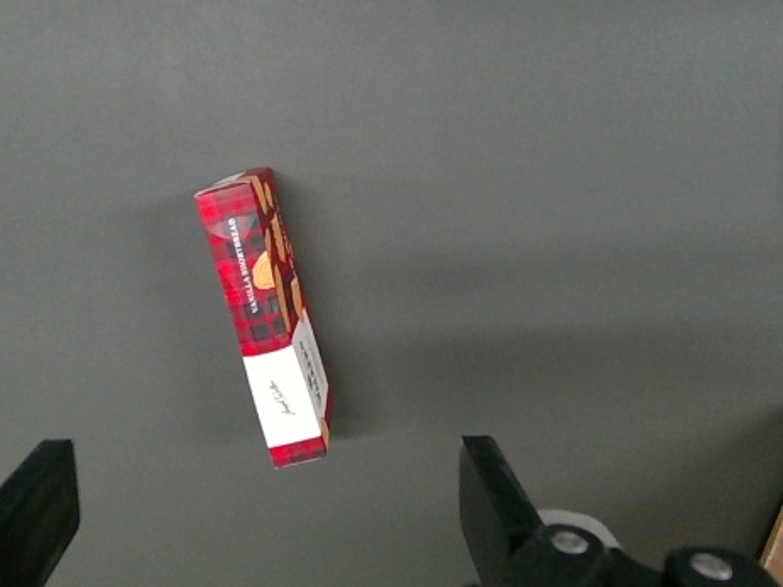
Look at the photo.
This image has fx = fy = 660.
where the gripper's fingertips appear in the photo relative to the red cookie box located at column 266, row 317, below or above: Below.
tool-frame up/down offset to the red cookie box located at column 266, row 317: 6 cm down.
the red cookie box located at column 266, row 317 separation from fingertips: 31 cm.
